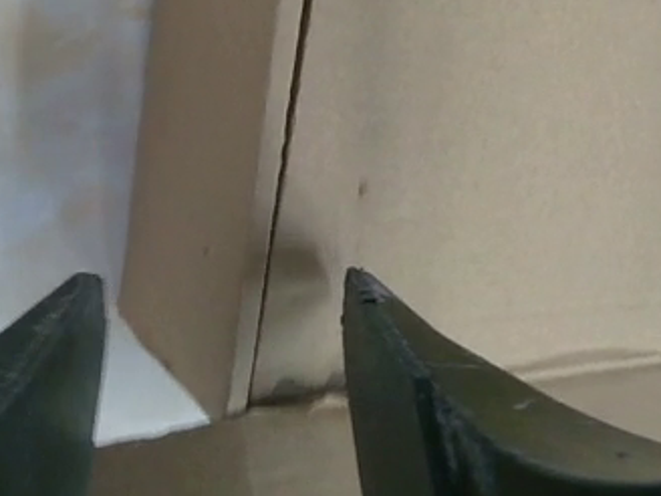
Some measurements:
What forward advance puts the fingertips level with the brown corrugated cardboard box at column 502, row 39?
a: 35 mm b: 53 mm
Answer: b
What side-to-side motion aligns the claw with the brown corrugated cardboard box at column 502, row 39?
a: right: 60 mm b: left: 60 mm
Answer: a
